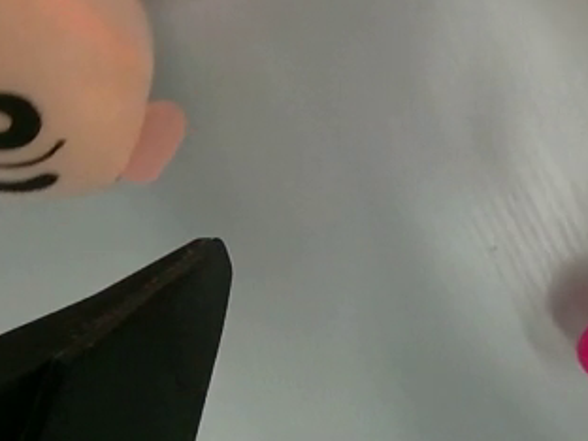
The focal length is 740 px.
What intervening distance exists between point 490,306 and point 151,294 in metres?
0.22

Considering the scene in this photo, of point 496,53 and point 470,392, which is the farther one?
point 470,392

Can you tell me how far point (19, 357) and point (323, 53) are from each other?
22.1 centimetres

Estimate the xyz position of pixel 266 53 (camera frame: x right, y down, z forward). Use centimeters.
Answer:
(-1.1, -6.7, 29.8)

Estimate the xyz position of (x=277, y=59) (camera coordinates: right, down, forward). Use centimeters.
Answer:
(-0.6, -6.5, 29.8)

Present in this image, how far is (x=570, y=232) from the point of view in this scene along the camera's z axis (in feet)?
0.98

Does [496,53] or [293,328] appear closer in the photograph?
[496,53]

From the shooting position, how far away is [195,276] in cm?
13.7

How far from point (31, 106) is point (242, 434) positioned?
6.92 inches

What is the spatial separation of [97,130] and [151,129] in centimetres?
2.1

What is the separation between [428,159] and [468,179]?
0.02 meters

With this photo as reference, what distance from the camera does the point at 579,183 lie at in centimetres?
29.2

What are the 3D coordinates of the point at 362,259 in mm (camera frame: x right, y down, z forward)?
(29, 16, 313)

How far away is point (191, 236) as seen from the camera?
0.32 meters

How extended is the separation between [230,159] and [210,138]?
0.01 m

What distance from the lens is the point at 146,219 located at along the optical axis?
1.058 feet

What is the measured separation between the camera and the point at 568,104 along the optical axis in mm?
285

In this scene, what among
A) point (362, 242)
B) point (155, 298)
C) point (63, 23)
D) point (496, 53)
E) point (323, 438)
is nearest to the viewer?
point (155, 298)

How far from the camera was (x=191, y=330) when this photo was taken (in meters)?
0.14

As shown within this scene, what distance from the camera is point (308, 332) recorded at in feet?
1.06

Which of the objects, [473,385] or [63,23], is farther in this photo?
[473,385]

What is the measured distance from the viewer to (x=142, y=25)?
25.6cm

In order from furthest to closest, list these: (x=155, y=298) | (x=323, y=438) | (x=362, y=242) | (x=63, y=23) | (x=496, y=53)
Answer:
(x=323, y=438), (x=362, y=242), (x=496, y=53), (x=63, y=23), (x=155, y=298)
